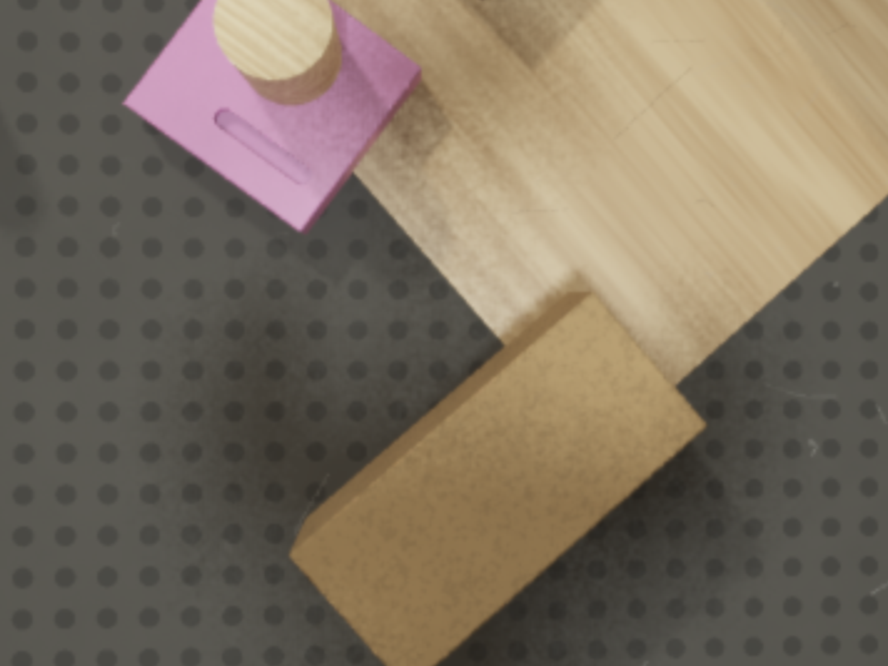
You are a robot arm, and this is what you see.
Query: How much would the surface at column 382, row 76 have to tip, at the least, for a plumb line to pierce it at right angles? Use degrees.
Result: About 0 degrees.
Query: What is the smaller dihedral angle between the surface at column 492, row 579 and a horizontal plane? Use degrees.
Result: About 0 degrees.
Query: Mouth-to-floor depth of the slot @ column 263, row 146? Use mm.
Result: About 6 millimetres.
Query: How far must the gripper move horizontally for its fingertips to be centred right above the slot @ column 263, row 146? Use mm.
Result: About 118 millimetres.
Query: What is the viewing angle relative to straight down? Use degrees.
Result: About 2 degrees.
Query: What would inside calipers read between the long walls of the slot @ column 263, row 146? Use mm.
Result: About 7 millimetres.
